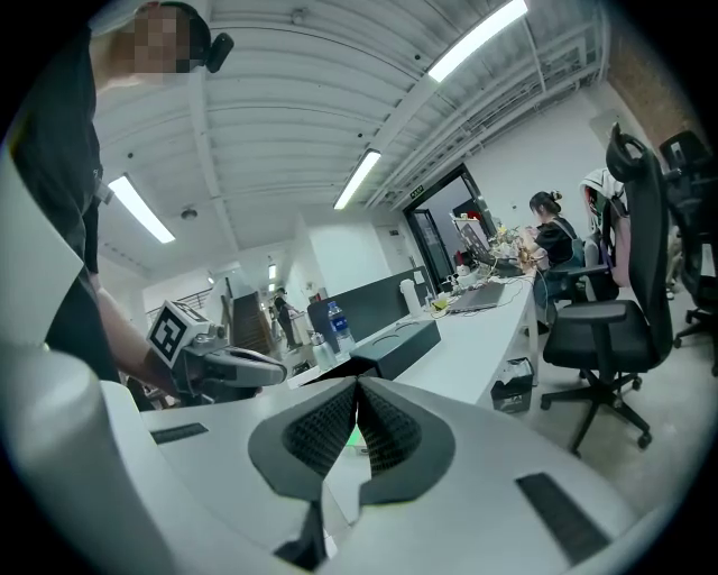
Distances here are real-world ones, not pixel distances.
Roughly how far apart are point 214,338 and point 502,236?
2175 mm

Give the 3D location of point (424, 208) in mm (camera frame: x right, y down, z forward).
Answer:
(1688, -2142, 3982)

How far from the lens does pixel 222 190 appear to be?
5.411 ft

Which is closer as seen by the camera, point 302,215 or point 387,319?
point 387,319

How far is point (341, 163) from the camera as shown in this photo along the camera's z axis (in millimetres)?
2153

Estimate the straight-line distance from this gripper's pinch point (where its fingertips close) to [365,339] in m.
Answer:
0.683

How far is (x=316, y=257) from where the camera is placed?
276.0cm

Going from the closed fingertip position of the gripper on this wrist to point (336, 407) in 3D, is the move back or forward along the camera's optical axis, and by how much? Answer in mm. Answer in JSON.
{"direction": "back", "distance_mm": 30}

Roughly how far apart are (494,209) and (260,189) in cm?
389.8

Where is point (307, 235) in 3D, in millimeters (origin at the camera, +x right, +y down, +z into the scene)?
(-881, -958, 2769)

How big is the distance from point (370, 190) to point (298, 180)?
1.466m

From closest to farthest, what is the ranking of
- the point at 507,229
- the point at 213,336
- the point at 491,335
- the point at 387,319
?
the point at 213,336
the point at 491,335
the point at 387,319
the point at 507,229

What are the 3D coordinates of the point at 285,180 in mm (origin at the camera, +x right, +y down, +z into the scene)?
(-1045, -1571, 2046)

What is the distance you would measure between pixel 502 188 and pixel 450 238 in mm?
1647

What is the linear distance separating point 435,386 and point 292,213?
334.9 centimetres

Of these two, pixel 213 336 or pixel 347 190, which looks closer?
pixel 213 336

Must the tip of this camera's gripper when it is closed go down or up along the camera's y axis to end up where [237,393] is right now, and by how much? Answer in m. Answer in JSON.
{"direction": "down", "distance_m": 0.092}

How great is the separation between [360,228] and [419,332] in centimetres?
314.5

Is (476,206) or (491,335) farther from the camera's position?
(476,206)

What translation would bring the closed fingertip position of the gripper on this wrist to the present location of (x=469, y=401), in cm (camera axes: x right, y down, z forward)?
(18.2, 12.3, 10.8)

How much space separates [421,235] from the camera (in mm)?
3921

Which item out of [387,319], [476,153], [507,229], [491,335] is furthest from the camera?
[476,153]

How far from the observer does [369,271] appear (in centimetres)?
320.1

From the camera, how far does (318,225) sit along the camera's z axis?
2.869 m

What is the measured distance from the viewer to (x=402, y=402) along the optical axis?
6.9cm

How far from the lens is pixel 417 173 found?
2974 millimetres

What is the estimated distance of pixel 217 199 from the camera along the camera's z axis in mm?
1577
